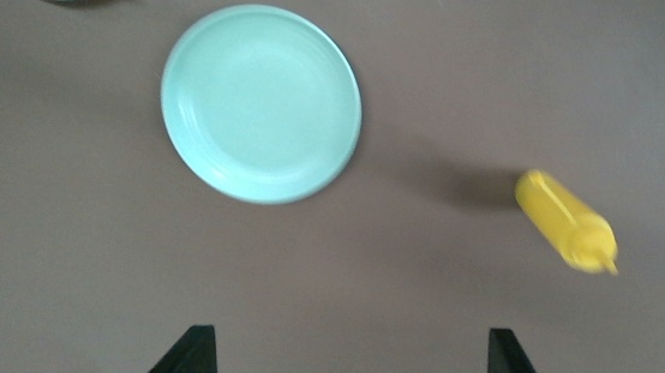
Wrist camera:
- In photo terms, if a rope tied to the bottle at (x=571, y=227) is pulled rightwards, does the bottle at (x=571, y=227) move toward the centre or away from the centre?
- away from the centre
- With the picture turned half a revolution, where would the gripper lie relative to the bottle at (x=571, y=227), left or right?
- right
